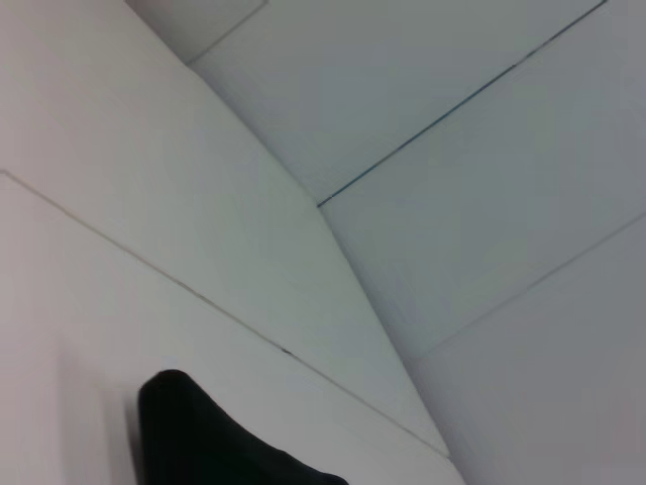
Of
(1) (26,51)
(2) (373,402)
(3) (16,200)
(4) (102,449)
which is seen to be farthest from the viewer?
(2) (373,402)

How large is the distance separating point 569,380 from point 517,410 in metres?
0.09

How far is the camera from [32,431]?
0.23 m

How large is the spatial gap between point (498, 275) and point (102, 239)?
2.446 ft

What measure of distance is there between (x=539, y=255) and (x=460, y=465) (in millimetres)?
341

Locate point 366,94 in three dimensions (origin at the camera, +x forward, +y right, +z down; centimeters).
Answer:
(110.9, 9.1, -27.4)

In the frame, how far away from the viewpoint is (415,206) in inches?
44.00

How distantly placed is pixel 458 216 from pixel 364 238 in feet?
0.59

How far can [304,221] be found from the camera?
1.00 meters

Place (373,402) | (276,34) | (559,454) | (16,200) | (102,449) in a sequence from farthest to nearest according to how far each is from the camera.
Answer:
(276,34)
(559,454)
(373,402)
(16,200)
(102,449)

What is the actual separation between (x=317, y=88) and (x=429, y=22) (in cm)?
22.0

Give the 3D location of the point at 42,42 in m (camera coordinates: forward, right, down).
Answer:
(0.490, -0.215, -0.161)

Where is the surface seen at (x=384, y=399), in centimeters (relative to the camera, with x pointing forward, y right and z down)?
(75.3, 8.3, 18.7)

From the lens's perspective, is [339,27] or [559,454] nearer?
[559,454]

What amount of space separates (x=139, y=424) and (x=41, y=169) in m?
0.17

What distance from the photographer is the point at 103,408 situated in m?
0.28

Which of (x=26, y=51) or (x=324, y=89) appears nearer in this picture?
(x=26, y=51)

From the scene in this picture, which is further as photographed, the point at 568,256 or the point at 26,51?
the point at 568,256

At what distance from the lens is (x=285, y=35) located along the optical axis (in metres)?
1.01

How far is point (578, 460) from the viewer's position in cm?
82.8

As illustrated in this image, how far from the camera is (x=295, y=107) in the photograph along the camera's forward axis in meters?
1.09

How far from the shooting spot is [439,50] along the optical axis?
1094 millimetres

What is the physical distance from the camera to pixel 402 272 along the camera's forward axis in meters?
1.08
